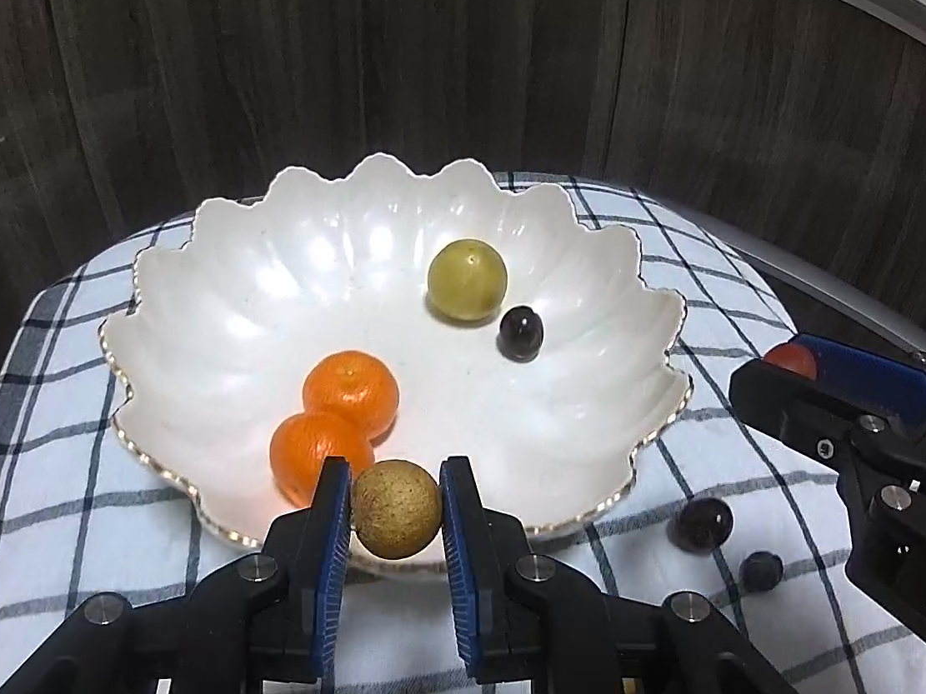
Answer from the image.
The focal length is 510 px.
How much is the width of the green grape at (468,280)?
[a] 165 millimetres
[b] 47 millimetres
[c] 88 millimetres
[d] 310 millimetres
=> [b]
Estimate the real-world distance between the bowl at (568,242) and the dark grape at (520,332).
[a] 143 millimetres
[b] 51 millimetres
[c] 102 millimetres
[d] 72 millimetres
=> [d]
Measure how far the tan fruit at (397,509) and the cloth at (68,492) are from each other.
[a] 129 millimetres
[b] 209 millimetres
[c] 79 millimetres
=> [b]
